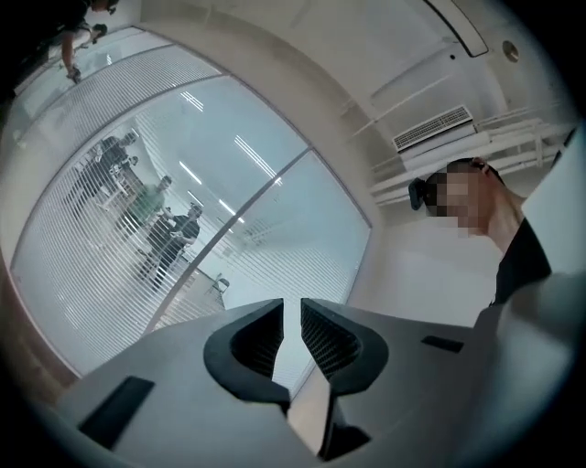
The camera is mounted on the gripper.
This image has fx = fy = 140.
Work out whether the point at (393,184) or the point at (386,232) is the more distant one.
The point at (386,232).
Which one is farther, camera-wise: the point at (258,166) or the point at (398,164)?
The point at (398,164).
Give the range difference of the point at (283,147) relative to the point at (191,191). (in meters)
0.347 meters.
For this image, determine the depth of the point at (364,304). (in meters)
1.169 meters.
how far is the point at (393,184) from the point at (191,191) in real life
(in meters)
1.804 meters.
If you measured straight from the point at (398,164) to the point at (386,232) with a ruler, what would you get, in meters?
0.938 meters.
